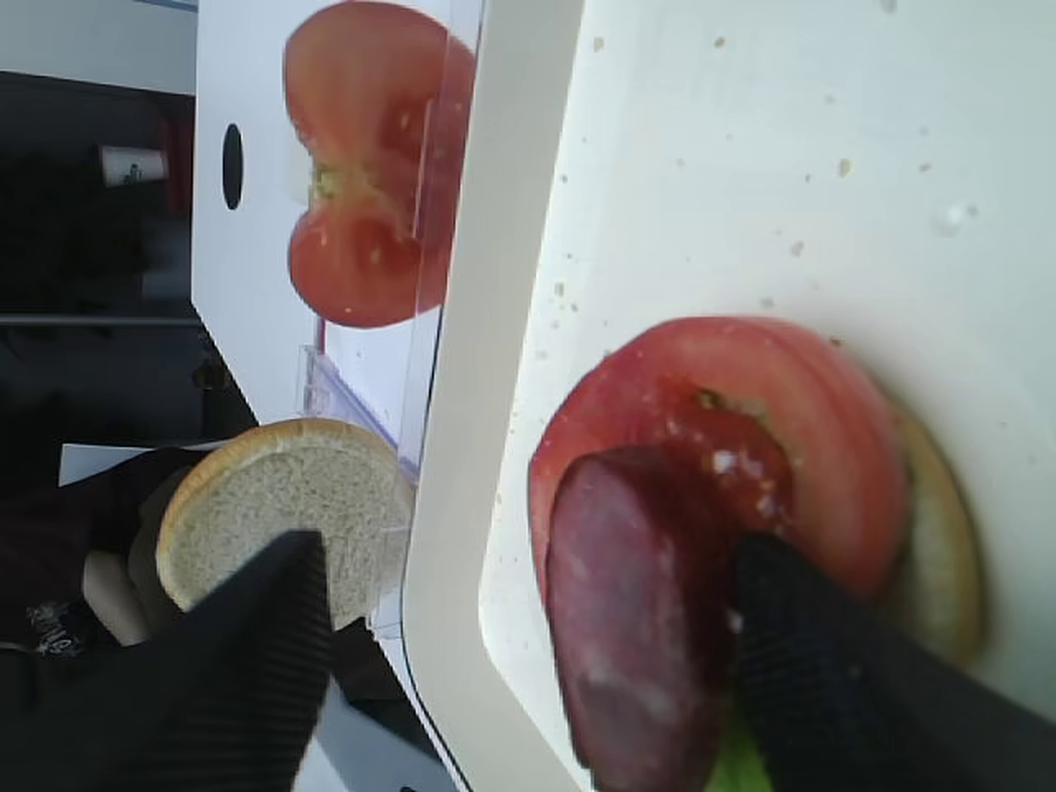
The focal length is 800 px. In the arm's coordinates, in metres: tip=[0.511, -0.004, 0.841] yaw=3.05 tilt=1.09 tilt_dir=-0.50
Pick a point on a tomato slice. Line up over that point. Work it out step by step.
Tomato slice: pixel (738, 386)
Where the gripper would land: (606, 581)
Error right in the image: about 0.003 m
Error up in the image: about 0.030 m
Image right, in the arm's axes = (cos(yaw), sin(yaw)) = (cos(3.05), sin(3.05)) = (-0.996, 0.091)
Image up, in the arm's axes = (-sin(yaw), cos(yaw)) = (-0.091, -0.996)
Move = error right * image right + error up * image up = 0.003 * (-0.996, 0.091) + 0.030 * (-0.091, -0.996) = (-0.006, -0.030) m
Target = tip + move = (0.511, -0.004) + (-0.006, -0.030) = (0.505, -0.034) m
Distance to move = sqrt((-0.006)^2 + (-0.030)^2) = 0.031 m
Lined up to begin with (within 0.02 m)? 0.031 >= 0.02, so no
